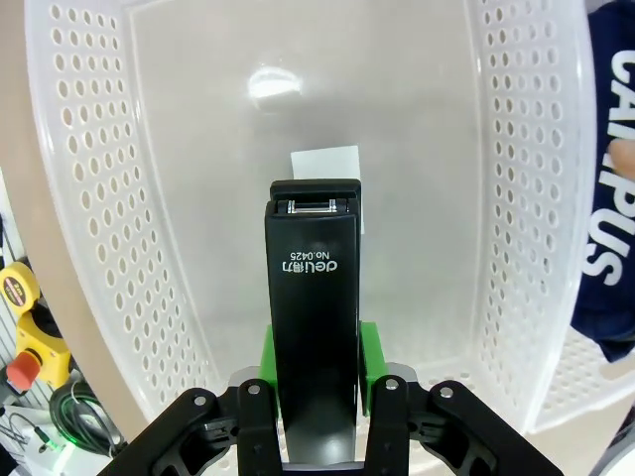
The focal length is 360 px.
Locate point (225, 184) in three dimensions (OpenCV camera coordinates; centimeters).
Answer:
(-5.0, -3.3, 18.9)

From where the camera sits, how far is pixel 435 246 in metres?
0.207

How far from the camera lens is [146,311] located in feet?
0.546

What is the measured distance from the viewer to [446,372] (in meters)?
0.237

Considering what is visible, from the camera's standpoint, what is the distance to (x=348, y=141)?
0.598ft

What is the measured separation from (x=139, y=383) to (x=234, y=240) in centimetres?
9.4

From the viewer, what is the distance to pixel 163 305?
185 mm

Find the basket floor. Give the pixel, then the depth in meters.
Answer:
[219,150], 0.181 meters

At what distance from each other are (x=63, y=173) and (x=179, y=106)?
77mm

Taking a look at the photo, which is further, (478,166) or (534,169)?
(478,166)

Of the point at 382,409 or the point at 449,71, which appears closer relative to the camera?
the point at 382,409

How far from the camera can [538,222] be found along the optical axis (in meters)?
0.153

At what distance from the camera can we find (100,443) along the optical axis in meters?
0.426

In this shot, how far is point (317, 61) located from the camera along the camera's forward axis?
0.542 feet

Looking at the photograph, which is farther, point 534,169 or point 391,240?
point 391,240

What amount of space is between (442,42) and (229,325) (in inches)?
8.24

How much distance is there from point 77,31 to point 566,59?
8.07 inches

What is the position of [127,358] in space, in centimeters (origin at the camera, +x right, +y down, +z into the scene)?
(-8.8, 5.2, 14.4)

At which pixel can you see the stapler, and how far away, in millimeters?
[313,297], 110 millimeters
